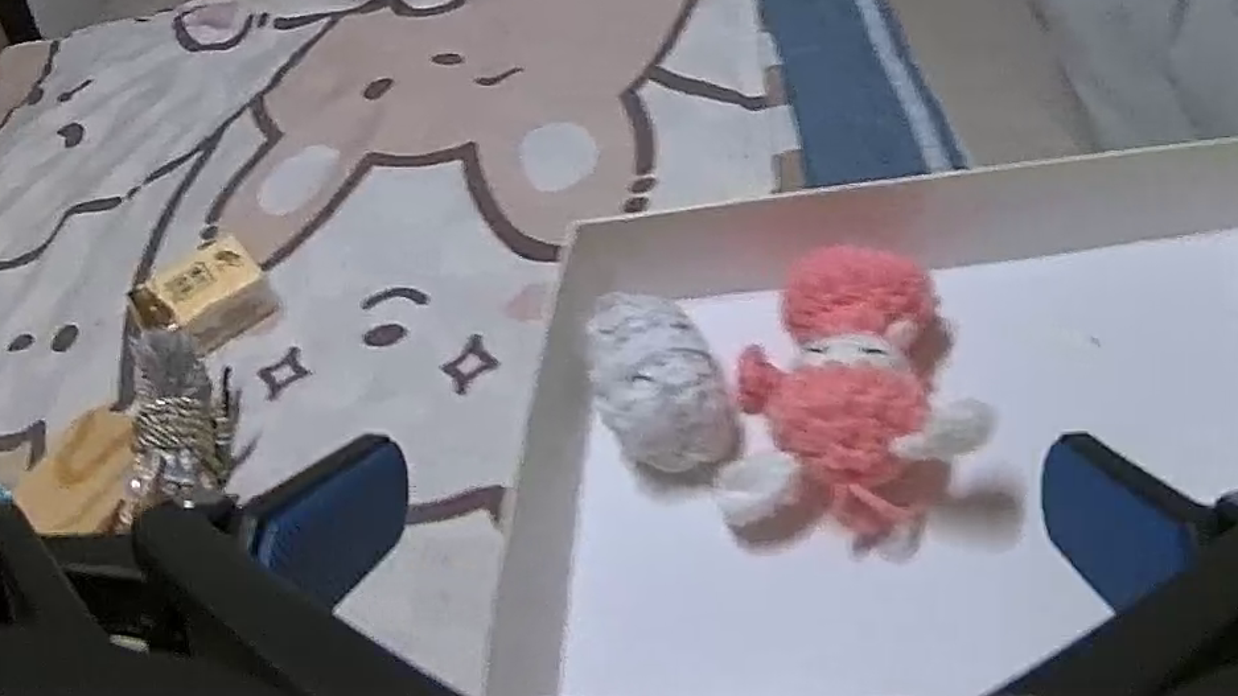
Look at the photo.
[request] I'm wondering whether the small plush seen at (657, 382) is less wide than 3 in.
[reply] Yes
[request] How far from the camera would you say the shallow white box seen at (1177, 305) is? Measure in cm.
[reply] 39.5 cm
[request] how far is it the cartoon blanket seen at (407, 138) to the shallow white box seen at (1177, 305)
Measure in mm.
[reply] 443 mm
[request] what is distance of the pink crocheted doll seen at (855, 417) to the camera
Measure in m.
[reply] 0.327 m
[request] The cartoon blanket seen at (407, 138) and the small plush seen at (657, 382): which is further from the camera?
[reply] The cartoon blanket
